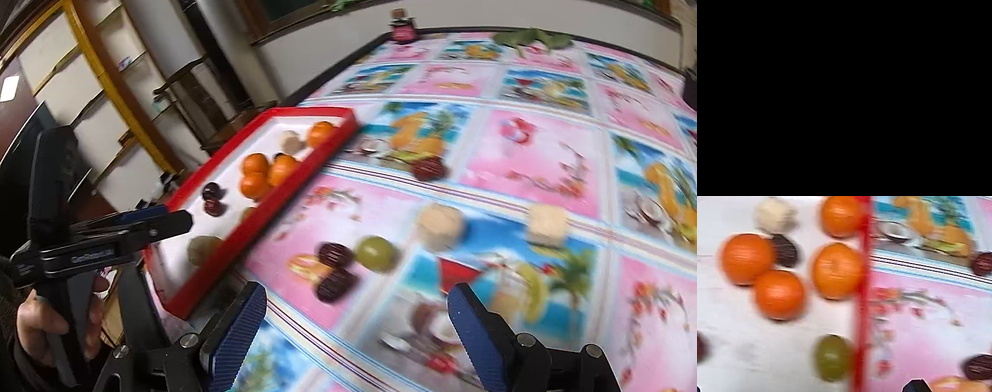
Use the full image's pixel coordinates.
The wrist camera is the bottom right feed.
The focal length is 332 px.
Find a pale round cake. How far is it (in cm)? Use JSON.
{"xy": [773, 213], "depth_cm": 23.8}
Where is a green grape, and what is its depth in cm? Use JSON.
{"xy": [832, 356], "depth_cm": 17.8}
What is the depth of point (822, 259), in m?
0.208
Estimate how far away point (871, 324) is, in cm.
22.1
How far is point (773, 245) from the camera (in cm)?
22.9
